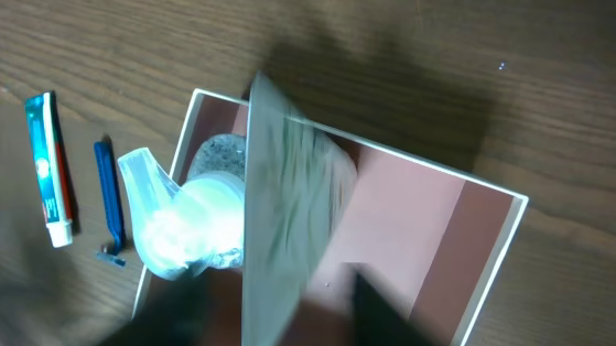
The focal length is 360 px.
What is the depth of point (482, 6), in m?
0.257
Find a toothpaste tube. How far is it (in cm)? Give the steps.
Pixel: (42, 107)
Endpoints: (38, 95), (61, 246)
Size in pixels = √((61 − 38)² + (246 − 95)²) = 153 px
Real size ≈ 14.7 cm
Distance from the camera = focal length × real size / size in pixels = 360 × 14.7 / 153 = 34.6 cm
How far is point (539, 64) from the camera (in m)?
0.253
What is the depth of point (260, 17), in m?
0.292
